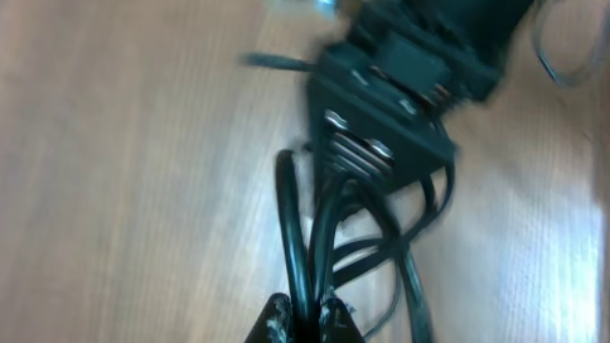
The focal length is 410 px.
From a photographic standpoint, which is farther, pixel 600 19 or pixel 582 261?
pixel 600 19

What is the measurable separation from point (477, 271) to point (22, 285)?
0.467 m

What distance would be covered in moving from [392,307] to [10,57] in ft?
1.775

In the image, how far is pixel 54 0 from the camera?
52.4 centimetres

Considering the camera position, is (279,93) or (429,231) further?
(279,93)

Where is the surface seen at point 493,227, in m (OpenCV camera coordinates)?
(0.173, 0.051, 0.370)

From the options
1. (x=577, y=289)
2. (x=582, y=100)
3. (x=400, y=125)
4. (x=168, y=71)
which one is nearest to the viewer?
(x=400, y=125)

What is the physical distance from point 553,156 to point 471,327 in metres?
0.174

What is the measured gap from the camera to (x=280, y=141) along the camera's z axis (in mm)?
425

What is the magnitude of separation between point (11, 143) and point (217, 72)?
10.29 inches

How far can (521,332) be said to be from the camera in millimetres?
347

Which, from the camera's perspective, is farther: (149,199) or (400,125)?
(149,199)

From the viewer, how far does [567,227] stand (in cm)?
35.8

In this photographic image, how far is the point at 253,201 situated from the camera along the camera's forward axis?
417 millimetres

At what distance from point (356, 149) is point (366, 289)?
245 millimetres

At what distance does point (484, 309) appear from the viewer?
35.6cm

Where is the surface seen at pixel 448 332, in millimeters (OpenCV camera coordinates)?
(127, 142, 357)

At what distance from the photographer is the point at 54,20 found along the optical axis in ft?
1.696

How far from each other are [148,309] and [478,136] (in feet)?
1.204

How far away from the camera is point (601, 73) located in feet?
1.253

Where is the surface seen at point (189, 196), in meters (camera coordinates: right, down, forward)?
(-0.120, 0.026, 0.430)

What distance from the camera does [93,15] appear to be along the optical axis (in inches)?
19.98

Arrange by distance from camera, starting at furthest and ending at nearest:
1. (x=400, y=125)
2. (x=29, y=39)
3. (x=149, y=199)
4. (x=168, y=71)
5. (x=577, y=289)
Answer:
(x=29, y=39) > (x=168, y=71) > (x=149, y=199) > (x=577, y=289) > (x=400, y=125)
